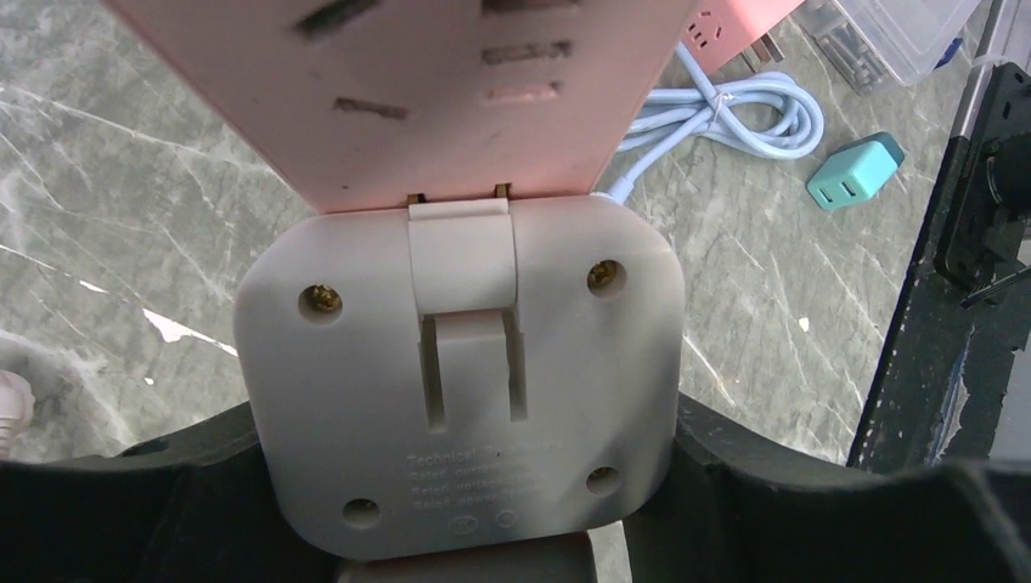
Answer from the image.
Which way would a fan aimed from the plug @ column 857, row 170 at the pink socket block @ column 395, row 97 push the air, left or right as seen by the camera?
Answer:
Left.
If a sideways scanning beam hits the pink socket block @ column 395, row 97 after the plug, is it travelling toward the left or right?
Answer:
Left.
Which wording, closer to or farther from, turns 'the plug is ___ the lens than the pink socket block @ column 395, row 97' into an incorrect statement?
Answer:
Closer to.
If the plug and the pink socket block @ column 395, row 97 swapped places, would the plug end up closer to the camera than it is now?
Answer:
Yes.
